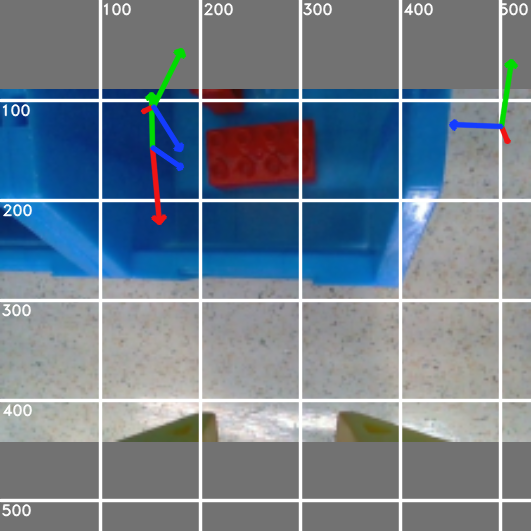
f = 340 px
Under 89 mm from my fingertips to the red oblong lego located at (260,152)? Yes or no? No
